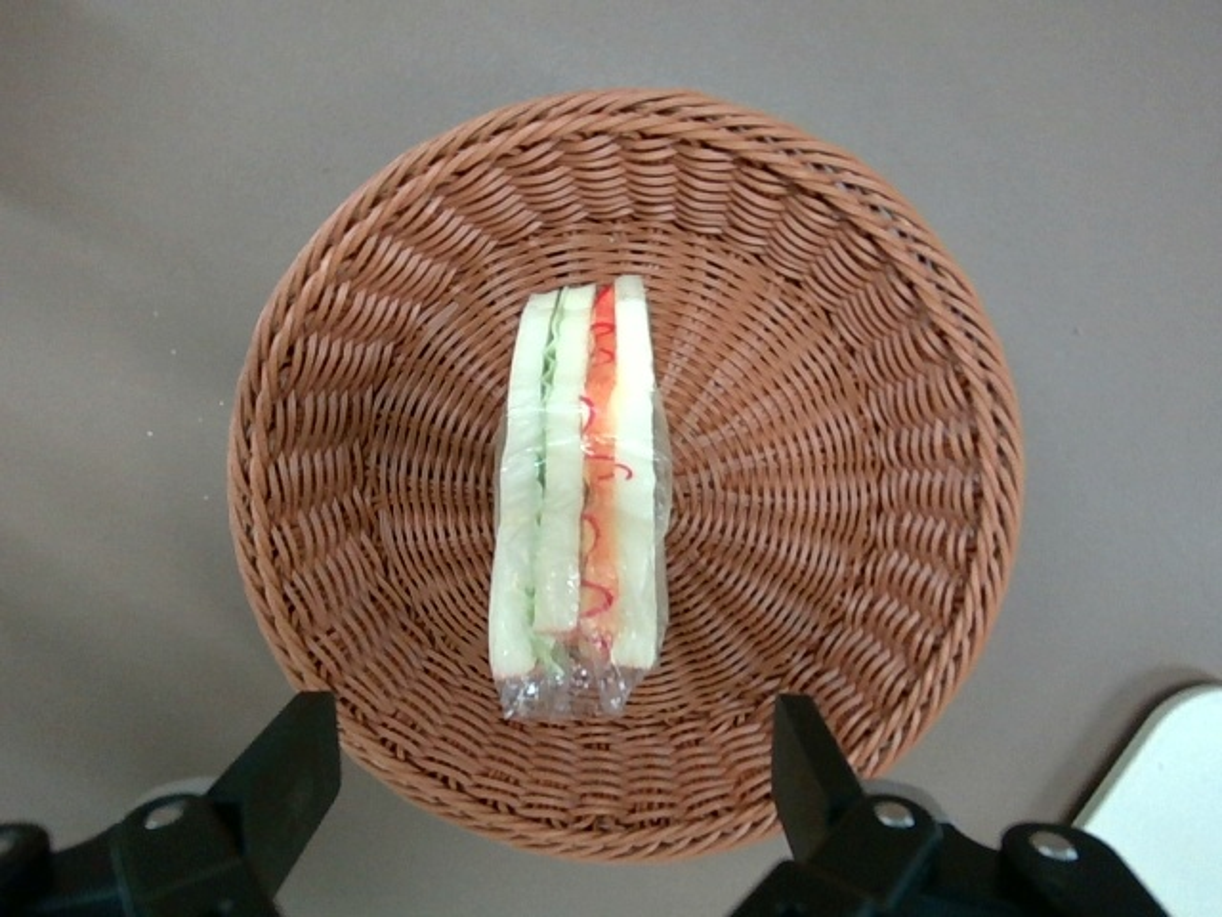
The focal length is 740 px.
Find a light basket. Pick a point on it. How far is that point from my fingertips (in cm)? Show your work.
Where the fingertips would meet: pixel (561, 705), depth ≈ 16.3 cm
Light basket: pixel (860, 440), depth ≈ 30.7 cm
Ahead = object depth - fingertip depth = 30.7 - 16.3 = 14.4 cm
Right of the fingertips ≈ 11.3 cm
Down from the fingertips ≈ -6.4 cm
Distance = √(ahead² + right² + down²) = √(14.4² + 11.3² + (-6.4)²) = 19.4 cm
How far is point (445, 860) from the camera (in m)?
0.363
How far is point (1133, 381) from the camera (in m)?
0.315
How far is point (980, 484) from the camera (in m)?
0.268
